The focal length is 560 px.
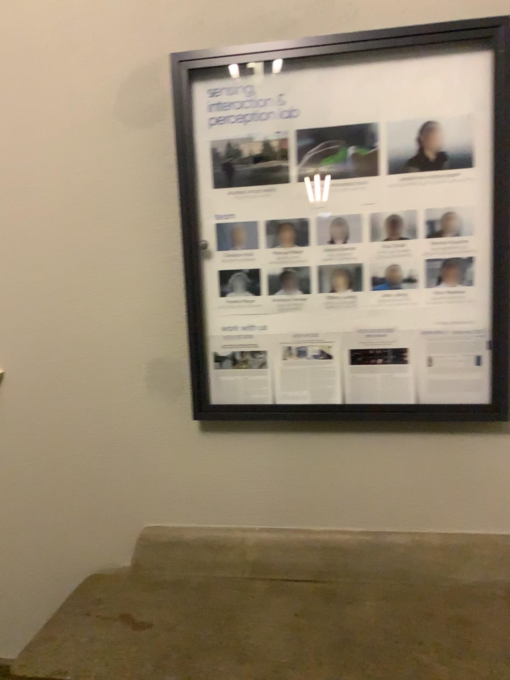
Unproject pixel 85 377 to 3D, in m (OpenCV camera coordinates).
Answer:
(-0.58, 0.15, 1.92)

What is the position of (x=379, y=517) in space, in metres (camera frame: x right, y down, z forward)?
(0.41, 0.60, 1.81)

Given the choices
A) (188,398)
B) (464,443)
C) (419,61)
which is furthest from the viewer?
(188,398)

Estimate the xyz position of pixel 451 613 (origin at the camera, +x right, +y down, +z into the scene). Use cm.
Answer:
(56, 79, 159)

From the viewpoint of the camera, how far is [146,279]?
1.84m

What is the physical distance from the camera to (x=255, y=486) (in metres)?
1.87

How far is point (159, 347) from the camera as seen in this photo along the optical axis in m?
1.86

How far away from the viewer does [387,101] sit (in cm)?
164

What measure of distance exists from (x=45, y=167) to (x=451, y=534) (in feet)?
5.77

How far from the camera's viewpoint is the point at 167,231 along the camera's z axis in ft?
5.94

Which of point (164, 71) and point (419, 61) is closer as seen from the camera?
point (419, 61)

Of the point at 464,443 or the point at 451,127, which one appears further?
the point at 464,443

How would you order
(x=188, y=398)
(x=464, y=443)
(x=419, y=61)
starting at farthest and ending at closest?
1. (x=188, y=398)
2. (x=464, y=443)
3. (x=419, y=61)

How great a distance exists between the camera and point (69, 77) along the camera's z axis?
5.92ft

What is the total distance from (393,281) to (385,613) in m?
0.96

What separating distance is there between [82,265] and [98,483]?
755mm

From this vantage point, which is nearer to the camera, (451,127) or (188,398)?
(451,127)

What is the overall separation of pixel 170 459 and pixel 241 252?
74 cm

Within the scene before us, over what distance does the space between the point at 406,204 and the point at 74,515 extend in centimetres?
153

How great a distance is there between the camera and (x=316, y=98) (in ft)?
5.50

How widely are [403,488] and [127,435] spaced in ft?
3.05

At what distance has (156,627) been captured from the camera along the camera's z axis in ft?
5.26

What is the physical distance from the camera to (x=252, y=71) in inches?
66.5
